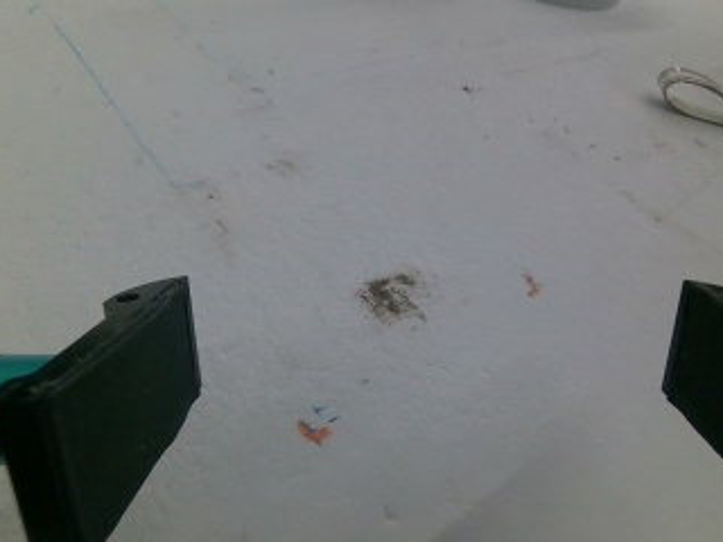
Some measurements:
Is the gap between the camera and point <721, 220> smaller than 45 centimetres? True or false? True
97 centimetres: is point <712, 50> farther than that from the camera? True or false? False
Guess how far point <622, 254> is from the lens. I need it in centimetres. 20.6
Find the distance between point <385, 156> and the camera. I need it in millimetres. 219
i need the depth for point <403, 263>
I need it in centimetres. 18.0
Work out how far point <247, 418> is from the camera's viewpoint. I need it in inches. 5.3
